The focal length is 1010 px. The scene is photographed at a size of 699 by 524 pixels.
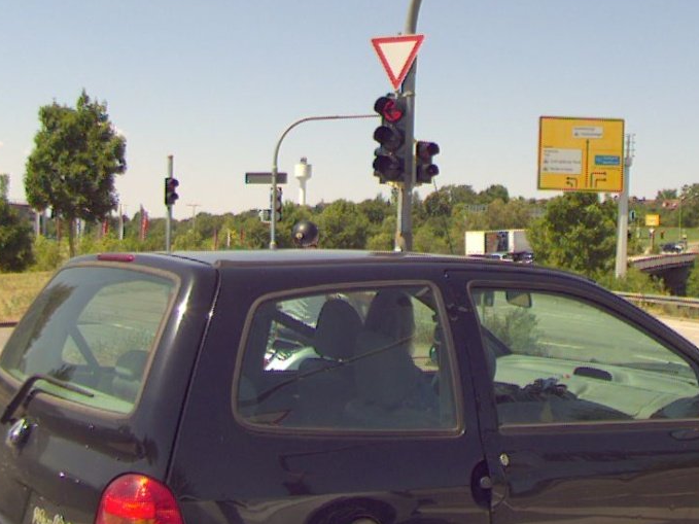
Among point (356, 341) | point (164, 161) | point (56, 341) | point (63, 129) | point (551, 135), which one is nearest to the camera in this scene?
point (56, 341)

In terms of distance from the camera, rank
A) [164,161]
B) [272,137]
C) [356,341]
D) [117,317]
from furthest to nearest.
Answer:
[272,137] > [164,161] > [356,341] > [117,317]

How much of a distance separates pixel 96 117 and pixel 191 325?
4480 centimetres

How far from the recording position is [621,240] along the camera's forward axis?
5014cm

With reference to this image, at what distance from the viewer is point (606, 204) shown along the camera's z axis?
61.3 meters

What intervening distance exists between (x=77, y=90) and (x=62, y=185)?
4.48 metres

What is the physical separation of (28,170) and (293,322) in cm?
4232

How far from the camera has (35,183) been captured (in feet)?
143

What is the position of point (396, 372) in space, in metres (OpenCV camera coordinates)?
(0.18, 0.41, 3.93)

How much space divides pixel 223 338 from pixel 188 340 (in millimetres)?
110

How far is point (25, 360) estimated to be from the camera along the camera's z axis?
3.20 m

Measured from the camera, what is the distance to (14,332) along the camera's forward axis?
3.27 metres

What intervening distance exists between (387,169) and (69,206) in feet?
107

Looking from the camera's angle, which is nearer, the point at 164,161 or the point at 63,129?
the point at 164,161

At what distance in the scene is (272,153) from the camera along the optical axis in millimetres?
33792

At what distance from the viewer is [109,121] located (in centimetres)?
4655

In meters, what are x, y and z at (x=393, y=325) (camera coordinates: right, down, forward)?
(0.16, 0.23, 3.80)

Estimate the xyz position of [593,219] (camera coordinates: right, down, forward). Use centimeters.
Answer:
(1435, -241, 5988)

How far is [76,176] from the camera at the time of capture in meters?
43.4

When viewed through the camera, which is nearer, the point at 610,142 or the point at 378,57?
the point at 378,57

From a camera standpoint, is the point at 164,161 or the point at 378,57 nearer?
the point at 378,57

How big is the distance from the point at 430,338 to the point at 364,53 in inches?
448

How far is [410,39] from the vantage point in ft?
46.1
